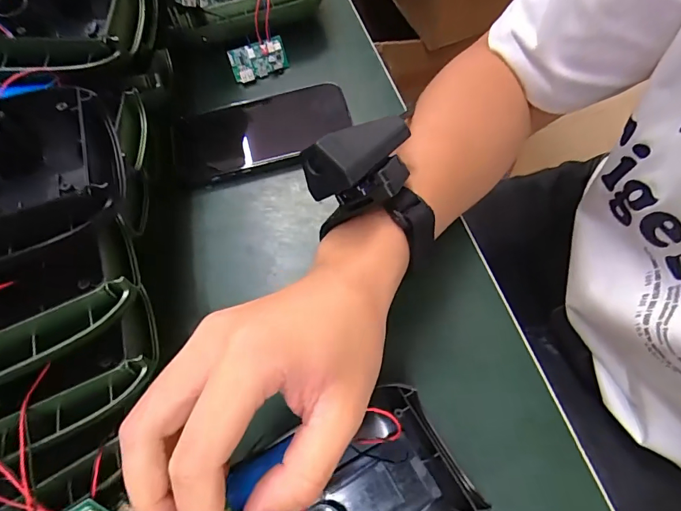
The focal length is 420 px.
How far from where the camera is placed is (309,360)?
0.570ft

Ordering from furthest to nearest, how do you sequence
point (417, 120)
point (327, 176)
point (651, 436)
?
point (651, 436), point (417, 120), point (327, 176)

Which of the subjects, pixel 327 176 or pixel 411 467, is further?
pixel 411 467

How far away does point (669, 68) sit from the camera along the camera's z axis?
259mm

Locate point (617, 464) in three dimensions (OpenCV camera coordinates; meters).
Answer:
(0.232, 0.176, 0.364)

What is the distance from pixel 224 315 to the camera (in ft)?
0.60

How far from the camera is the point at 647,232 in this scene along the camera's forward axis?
0.30m

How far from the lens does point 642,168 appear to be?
0.948ft

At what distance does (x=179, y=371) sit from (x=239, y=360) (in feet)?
0.10

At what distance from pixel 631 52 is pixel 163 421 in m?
0.33

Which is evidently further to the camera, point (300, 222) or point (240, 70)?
point (240, 70)

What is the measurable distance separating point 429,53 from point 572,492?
65.3 cm

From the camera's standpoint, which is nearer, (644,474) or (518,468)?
(518,468)

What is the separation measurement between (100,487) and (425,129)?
0.29m

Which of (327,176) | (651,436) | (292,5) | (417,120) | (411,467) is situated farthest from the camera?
(292,5)

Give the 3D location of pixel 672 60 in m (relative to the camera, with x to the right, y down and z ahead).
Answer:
(0.194, -0.115, 0.256)

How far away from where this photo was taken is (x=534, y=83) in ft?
1.03

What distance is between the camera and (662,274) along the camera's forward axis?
300 millimetres

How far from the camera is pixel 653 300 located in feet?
0.96

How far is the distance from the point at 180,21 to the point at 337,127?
0.600 feet

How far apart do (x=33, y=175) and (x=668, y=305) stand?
403 millimetres

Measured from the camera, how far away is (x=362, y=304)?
20.7 cm

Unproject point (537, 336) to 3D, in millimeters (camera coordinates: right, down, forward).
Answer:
(207, 86, 454)
